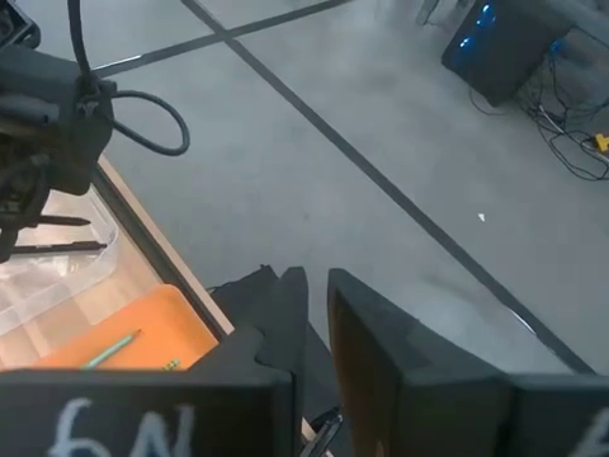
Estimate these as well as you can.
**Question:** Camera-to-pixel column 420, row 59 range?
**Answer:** 2.56 m from the camera.

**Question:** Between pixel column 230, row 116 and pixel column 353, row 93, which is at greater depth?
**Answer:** Farther: pixel column 353, row 93

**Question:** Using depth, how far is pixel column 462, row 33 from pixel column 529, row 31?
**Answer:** Just about 0.37 m.

